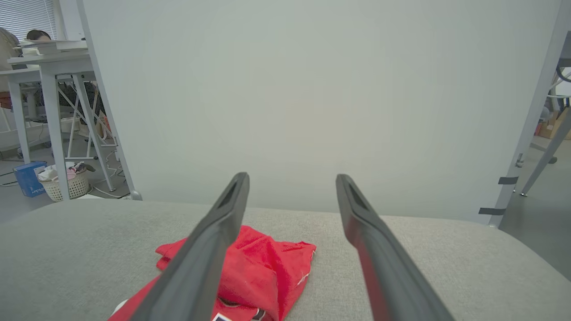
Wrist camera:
pixel (436,30) z distance from camera: 46 cm
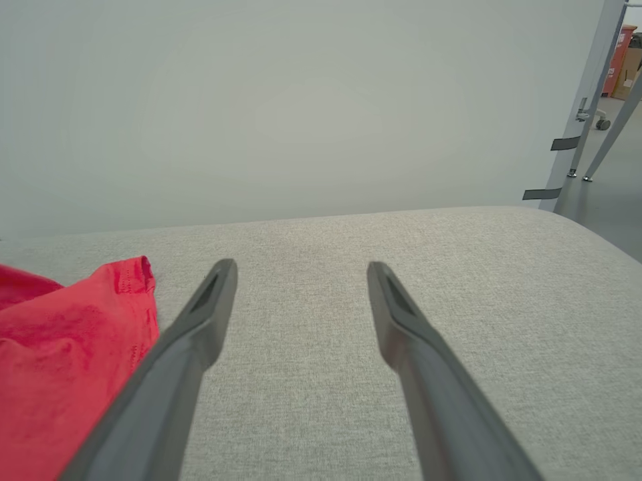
pixel (497,107) z distance from camera: 55 cm
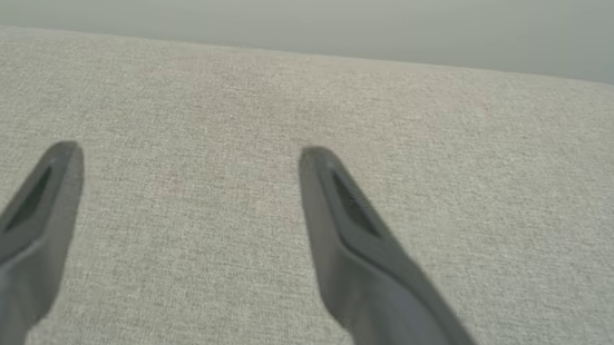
pixel (206,32) z distance from camera: 66 cm
